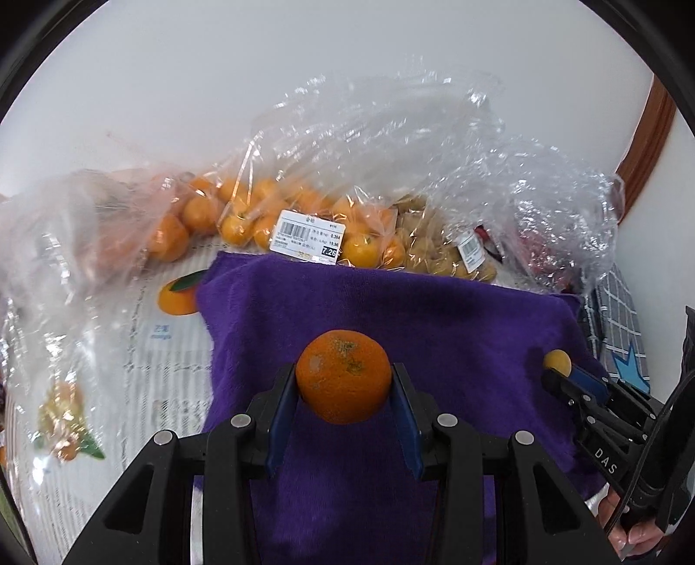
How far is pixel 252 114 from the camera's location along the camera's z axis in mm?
202

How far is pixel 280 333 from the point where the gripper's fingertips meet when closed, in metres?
0.056

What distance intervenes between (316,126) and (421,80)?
4.92 inches

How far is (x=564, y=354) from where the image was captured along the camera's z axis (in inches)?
6.13

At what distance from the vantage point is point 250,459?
0.210 feet

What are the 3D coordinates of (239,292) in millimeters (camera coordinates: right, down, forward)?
(-64, -5, 158)

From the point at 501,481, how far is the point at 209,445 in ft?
0.291

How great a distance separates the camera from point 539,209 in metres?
0.237

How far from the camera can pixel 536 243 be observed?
252 mm

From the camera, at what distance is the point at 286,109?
0.601 feet

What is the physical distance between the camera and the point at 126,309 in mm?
161

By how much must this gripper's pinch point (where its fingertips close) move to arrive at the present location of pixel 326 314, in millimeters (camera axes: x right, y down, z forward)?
(-11, -26, 52)

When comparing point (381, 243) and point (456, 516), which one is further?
point (381, 243)

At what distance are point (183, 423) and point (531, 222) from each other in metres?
0.382

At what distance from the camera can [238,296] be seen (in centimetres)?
15.7

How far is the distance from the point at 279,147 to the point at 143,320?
182 millimetres

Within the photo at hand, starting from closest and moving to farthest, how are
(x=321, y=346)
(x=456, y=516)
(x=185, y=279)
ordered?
(x=456, y=516)
(x=321, y=346)
(x=185, y=279)

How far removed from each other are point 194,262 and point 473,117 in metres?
0.324

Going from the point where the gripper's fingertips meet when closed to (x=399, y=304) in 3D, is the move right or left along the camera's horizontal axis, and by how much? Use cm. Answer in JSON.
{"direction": "right", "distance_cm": 4.3}

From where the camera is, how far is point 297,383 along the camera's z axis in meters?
0.107

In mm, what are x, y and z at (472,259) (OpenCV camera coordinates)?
(126, -40, 236)

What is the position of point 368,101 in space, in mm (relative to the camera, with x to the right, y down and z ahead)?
(23, -180, 191)

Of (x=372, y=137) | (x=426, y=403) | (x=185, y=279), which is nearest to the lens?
(x=426, y=403)

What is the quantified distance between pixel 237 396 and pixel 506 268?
268 millimetres

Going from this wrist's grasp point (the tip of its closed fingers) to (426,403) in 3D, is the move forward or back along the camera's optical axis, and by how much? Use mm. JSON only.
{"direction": "back", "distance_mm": 45}

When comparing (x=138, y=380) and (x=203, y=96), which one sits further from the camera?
(x=203, y=96)
